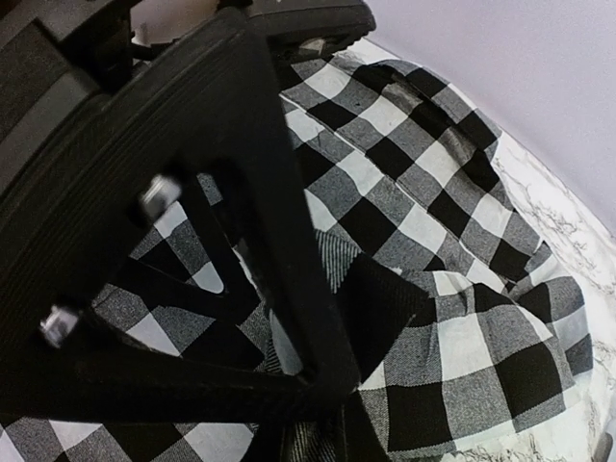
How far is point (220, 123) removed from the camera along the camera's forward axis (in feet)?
0.133

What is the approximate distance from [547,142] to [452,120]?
8.48 inches

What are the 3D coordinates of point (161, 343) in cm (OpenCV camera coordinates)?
(-9.2, 7.7, 19.9)

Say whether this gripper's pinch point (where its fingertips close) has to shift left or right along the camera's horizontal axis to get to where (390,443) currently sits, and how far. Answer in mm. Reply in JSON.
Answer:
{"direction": "right", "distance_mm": 49}

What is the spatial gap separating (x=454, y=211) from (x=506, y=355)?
6.05 inches

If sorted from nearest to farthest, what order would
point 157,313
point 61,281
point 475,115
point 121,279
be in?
point 61,281, point 121,279, point 157,313, point 475,115

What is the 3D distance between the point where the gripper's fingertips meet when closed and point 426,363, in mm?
123

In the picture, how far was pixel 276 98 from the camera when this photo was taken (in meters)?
0.045

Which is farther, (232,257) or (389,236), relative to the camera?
(389,236)

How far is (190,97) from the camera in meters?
0.037

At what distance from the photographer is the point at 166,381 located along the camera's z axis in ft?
0.154

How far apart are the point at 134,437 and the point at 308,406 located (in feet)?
0.570

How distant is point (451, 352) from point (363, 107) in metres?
0.260

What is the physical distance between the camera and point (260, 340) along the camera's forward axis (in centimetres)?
19.9

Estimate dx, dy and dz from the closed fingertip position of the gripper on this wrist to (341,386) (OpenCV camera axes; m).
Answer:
(0.009, -0.014, -0.021)

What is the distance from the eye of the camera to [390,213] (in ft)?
0.934

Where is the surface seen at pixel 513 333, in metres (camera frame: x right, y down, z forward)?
(0.143, 0.071, 0.183)

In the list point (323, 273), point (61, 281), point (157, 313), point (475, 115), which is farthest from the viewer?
point (475, 115)

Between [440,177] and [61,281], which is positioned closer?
[61,281]

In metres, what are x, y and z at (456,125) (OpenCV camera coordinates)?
(0.158, -0.104, 0.299)

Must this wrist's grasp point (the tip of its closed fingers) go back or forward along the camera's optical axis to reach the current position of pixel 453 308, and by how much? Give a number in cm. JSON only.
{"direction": "forward", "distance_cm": 11.2}

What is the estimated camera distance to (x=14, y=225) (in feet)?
0.089

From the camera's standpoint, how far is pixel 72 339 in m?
0.040

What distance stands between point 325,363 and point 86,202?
5.6 cm

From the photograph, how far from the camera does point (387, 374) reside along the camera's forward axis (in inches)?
7.02

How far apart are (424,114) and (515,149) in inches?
6.67
